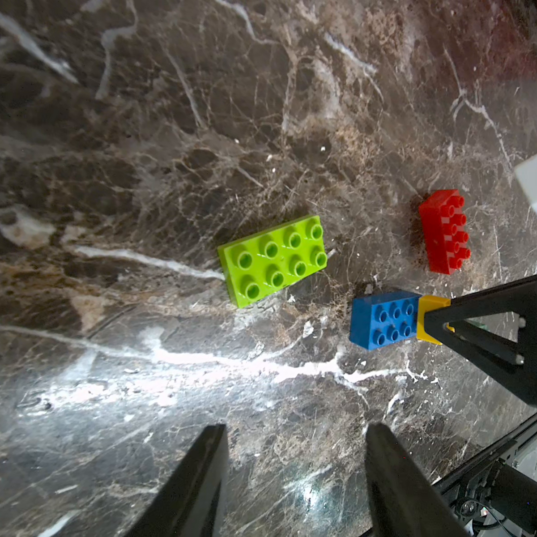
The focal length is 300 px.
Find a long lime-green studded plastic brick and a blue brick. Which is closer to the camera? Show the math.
Long lime-green studded plastic brick: pixel (273, 258), depth ≈ 16.3 cm
Blue brick: pixel (384, 321), depth ≈ 22.0 cm
Compare the depths: 16.3 < 22.0
Answer: long lime-green studded plastic brick
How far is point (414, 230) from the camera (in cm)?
26.0
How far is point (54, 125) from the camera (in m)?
0.112
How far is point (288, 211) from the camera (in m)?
0.180
